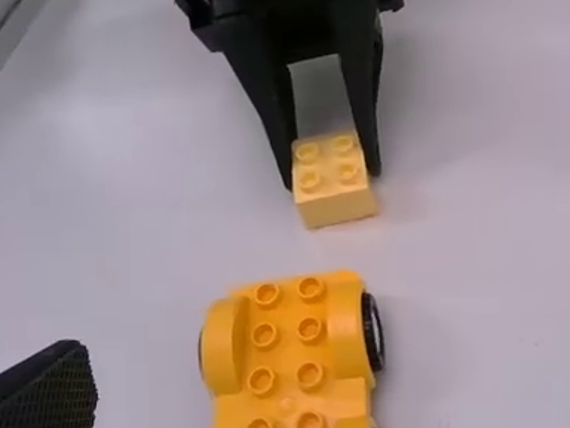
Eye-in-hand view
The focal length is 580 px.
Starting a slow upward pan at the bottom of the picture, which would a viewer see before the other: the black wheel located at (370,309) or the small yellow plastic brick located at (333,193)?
the black wheel
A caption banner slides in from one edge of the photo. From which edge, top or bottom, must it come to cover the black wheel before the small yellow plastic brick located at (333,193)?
bottom
